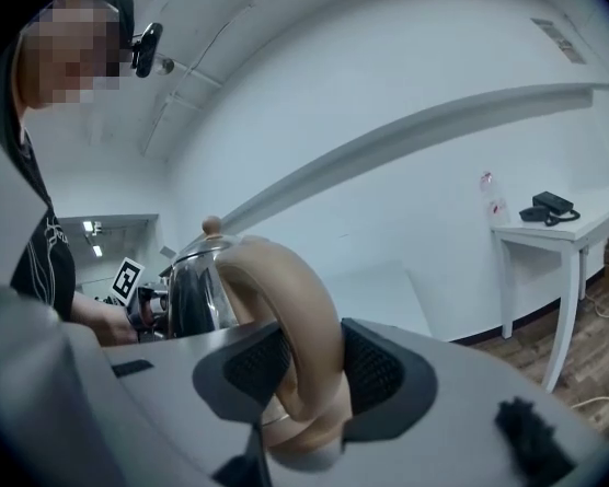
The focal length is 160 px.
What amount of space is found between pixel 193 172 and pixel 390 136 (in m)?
2.066

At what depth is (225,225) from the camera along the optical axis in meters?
1.633

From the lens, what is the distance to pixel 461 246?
715 millimetres

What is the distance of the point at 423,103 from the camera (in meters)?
0.580

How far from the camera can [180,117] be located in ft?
5.141

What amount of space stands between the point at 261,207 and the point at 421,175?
1.201 m

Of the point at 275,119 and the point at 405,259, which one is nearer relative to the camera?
the point at 405,259

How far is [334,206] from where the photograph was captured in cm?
106.1

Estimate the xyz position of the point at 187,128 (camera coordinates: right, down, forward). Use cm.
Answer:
(-167.0, -158.0, 176.8)

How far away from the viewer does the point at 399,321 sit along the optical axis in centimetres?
33.0

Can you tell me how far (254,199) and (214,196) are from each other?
1.815 feet

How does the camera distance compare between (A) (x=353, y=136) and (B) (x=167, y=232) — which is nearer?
(A) (x=353, y=136)

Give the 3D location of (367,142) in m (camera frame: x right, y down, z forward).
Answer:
(0.374, -0.608, 0.852)

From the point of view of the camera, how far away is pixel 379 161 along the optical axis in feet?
2.891

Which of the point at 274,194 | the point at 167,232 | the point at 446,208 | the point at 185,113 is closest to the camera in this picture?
the point at 446,208

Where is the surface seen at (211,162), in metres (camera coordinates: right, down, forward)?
(-0.961, -0.817, 1.478)

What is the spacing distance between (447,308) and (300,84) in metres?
1.826

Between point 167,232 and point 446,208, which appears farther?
point 167,232

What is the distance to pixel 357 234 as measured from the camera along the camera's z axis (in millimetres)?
1010

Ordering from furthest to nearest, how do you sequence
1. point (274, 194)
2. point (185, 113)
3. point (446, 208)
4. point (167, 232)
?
point (167, 232) → point (185, 113) → point (274, 194) → point (446, 208)

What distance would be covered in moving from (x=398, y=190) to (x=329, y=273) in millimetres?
699

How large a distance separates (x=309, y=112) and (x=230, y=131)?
849 millimetres

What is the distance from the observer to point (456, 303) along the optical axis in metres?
0.757
